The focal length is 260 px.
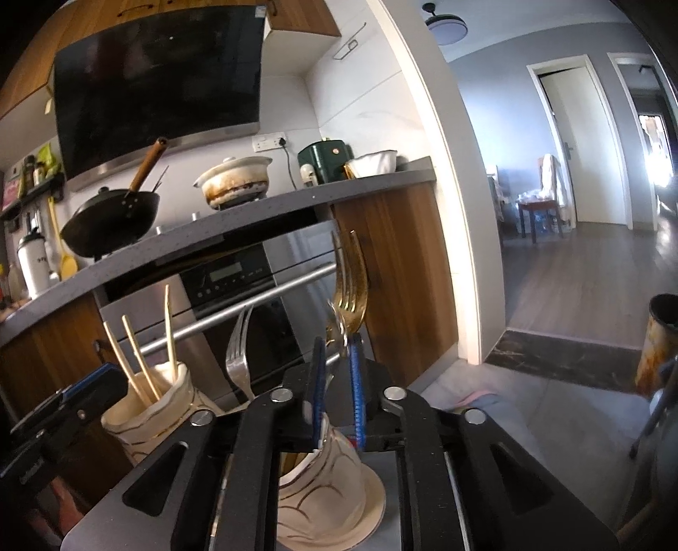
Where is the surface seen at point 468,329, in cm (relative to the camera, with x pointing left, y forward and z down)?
(-52.3, 94.7, 21.5)

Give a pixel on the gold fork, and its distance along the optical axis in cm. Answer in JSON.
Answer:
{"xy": [349, 292], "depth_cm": 14.6}

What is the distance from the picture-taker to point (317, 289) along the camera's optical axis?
2.046 feet

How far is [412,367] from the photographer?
0.85 m

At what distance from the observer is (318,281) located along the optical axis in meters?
0.62

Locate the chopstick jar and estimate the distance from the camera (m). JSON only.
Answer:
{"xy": [156, 407], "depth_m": 0.109}

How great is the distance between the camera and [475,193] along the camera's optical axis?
2.770 feet

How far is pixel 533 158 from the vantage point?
7.492ft

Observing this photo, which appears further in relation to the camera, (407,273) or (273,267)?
(407,273)

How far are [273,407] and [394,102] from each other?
1.05 meters

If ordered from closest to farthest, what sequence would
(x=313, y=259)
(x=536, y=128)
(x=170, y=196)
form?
(x=313, y=259), (x=170, y=196), (x=536, y=128)

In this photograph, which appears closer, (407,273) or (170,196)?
(407,273)

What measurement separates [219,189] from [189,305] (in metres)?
0.39

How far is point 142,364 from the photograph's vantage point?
15.6 centimetres

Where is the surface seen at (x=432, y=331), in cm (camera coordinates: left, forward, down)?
(-34.2, 90.2, 20.5)

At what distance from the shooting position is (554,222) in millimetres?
2126

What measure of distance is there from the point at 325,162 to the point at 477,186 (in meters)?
0.62

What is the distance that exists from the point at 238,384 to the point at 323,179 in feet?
3.32

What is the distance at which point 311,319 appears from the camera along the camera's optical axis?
62.1 cm
